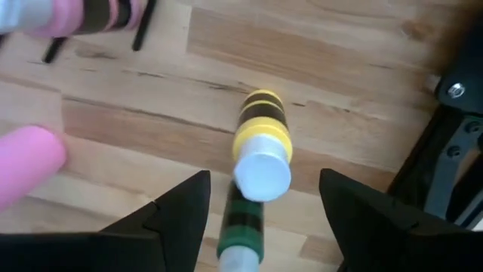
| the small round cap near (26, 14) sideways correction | Left by 99 mm. |
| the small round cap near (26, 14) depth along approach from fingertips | 12 mm. |
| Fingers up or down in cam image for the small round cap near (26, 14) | Up. |
